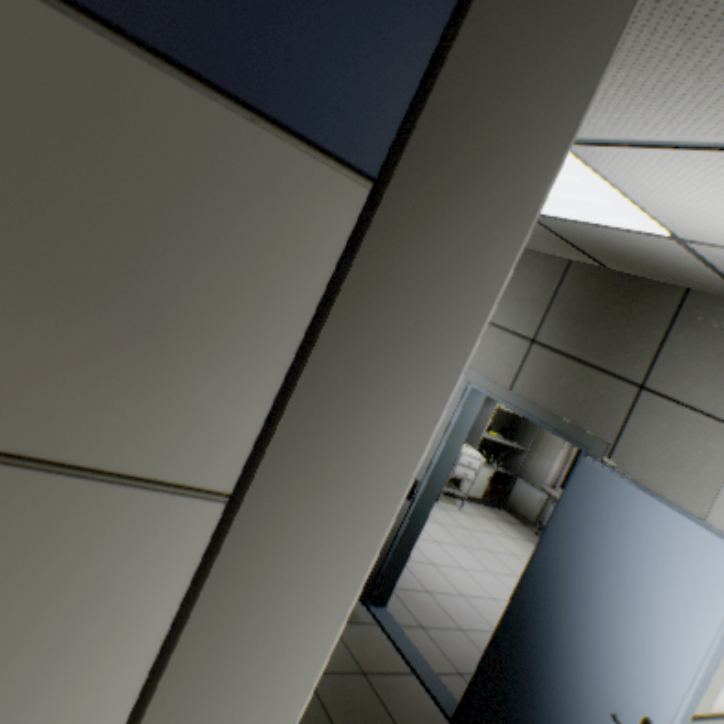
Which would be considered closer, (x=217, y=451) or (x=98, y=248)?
(x=98, y=248)

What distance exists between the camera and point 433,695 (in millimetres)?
4497

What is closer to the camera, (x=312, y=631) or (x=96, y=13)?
(x=96, y=13)

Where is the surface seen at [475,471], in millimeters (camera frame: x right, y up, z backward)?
(1651, -1563, -9052)

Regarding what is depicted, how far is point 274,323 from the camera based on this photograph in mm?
811

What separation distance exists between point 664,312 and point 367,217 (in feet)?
12.0

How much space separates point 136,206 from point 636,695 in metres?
3.67

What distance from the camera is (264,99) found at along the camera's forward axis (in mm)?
693

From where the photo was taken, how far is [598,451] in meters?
3.97

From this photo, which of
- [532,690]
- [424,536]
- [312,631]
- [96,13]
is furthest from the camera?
[424,536]

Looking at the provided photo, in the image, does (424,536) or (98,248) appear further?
(424,536)

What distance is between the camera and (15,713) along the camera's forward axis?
0.82 meters

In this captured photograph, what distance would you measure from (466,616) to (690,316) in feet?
11.9

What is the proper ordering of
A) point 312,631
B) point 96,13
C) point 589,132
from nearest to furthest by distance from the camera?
point 96,13
point 312,631
point 589,132

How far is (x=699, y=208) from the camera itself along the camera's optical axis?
2.34m

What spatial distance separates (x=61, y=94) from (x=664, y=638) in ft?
12.1

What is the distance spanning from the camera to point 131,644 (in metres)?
0.88

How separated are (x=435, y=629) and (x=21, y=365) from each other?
17.7ft

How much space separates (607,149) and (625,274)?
2228 millimetres

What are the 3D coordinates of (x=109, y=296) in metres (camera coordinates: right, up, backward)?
(-0.31, 0.08, -0.68)

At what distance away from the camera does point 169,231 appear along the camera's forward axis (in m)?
0.69

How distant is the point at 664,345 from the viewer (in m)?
3.84

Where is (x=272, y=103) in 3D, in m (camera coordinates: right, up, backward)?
(-0.11, 0.33, -0.70)
